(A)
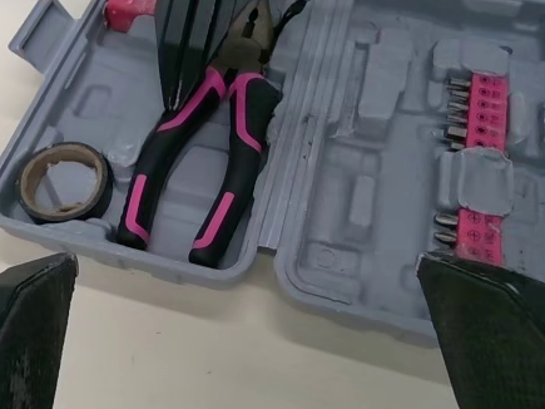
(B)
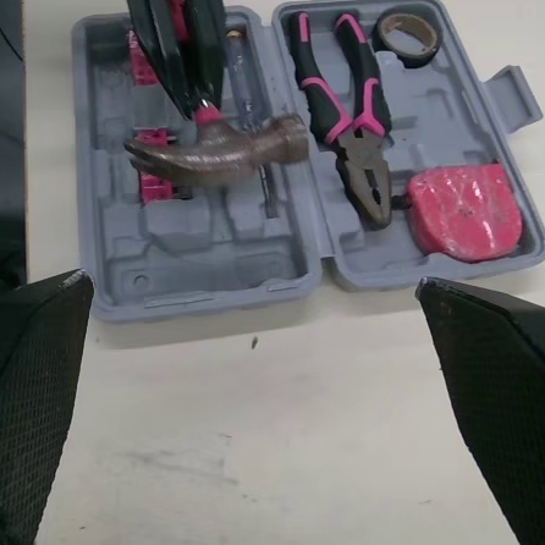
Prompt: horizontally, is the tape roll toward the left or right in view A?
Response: left

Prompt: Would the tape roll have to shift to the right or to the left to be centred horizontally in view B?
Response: left

